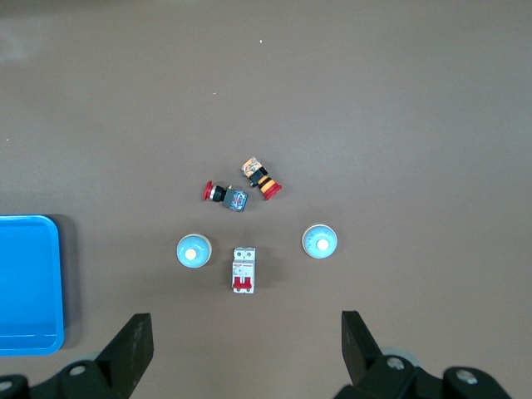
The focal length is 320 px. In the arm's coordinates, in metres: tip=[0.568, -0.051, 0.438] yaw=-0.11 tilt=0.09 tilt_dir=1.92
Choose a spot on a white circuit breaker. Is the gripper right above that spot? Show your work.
White circuit breaker: pixel (244, 255)
Where the gripper would land: (270, 224)
Offset right in the picture ~ -0.045 m
Offset up in the picture ~ -0.049 m
Picture right, in the arm's axes = (cos(yaw), sin(yaw)) = (cos(-0.11), sin(-0.11)) = (0.994, -0.110)
Picture up, in the arm's axes = (-sin(yaw), cos(yaw)) = (0.110, 0.994)
Move = offset right * picture right + offset up * picture up = -0.045 * (0.994, -0.110) + (-0.049) * (0.110, 0.994) = (-0.050, -0.044) m
New position = tip + move = (0.568, -0.051) + (-0.050, -0.044) = (0.518, -0.095) m
Length of the move = sqrt((-0.050)**2 + (-0.044)**2) = 0.067 m
Lined up (within 0.02 m)? 0.067 >= 0.02, so no
